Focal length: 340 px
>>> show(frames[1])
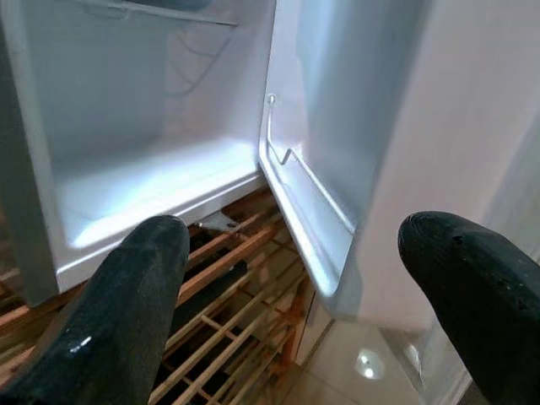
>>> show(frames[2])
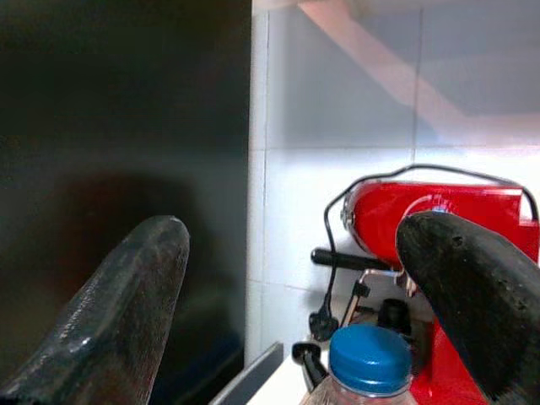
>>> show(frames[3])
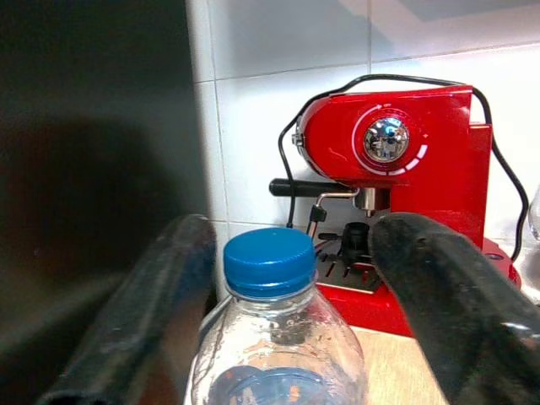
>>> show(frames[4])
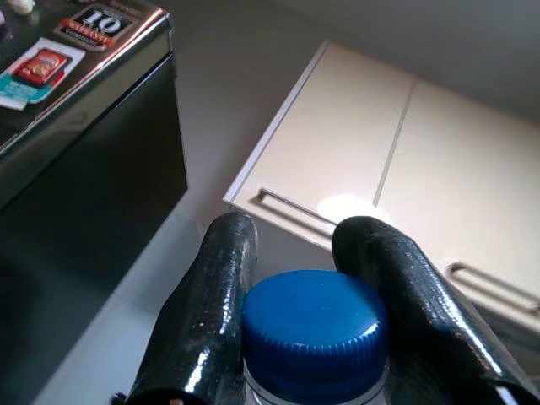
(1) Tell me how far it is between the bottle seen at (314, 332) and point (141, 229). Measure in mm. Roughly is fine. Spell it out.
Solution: Eight hundred forty-three millimetres
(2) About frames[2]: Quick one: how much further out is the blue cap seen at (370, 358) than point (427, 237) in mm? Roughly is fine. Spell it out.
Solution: Forty millimetres
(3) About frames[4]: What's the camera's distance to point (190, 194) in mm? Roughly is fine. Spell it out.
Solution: One thousand forty-seven millimetres
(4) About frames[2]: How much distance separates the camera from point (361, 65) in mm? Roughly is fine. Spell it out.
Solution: Six hundred twenty-five millimetres
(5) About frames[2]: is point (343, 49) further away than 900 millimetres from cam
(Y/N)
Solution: N
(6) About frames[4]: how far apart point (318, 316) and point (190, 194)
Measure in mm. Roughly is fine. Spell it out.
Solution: One thousand sixteen millimetres
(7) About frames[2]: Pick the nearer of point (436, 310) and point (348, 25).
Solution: Point (436, 310)
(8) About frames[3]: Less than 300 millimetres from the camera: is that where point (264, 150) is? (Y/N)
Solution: N
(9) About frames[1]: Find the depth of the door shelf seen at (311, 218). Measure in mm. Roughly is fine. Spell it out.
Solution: Three hundred four millimetres
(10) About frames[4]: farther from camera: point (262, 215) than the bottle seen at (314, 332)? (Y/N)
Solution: Y
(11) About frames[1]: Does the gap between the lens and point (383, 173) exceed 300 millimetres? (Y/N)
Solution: N
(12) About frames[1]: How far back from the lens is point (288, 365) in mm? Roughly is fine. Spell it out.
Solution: Eight hundred sixty-six millimetres
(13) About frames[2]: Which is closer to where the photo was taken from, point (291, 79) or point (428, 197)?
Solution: Point (428, 197)
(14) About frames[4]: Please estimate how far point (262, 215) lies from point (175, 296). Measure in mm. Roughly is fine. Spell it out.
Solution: Six hundred forty-two millimetres
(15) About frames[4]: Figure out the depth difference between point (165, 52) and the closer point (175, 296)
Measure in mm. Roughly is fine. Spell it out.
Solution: Five hundred ten millimetres
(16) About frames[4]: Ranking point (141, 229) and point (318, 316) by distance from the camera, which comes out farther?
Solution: Point (141, 229)
